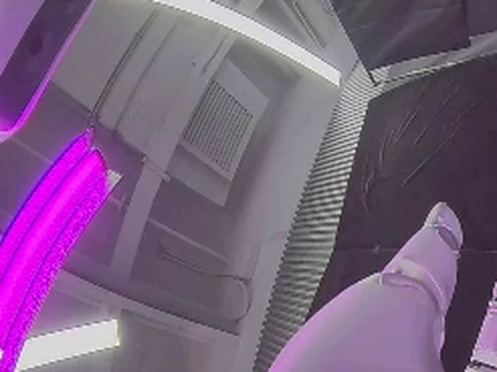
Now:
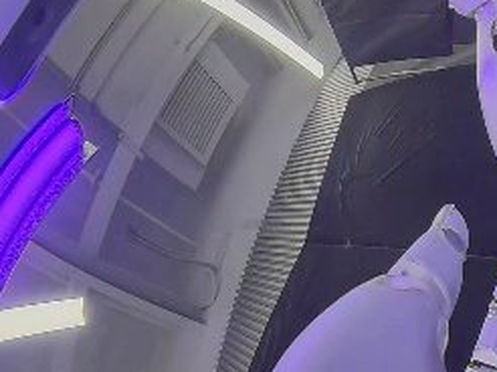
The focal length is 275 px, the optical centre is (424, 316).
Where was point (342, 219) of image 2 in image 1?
[370, 223]
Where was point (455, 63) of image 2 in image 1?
[473, 56]
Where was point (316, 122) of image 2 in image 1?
[337, 128]
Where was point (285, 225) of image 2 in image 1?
[313, 233]
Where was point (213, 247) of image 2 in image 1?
[243, 260]
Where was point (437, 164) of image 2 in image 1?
[463, 161]
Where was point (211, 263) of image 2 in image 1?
[242, 276]
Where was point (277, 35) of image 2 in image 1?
[292, 47]
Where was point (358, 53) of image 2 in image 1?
[375, 56]
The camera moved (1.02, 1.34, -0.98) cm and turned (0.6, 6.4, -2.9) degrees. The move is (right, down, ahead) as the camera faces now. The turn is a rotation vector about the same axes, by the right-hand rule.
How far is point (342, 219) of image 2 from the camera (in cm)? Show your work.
Match in image 1: (370, 223)
Lens distortion: too large to triangulate
Depth by eye ≈ 108.7 cm
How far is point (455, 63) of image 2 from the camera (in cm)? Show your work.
Match in image 1: (473, 56)
Lens distortion: too large to triangulate
Depth by eye ≈ 105.1 cm
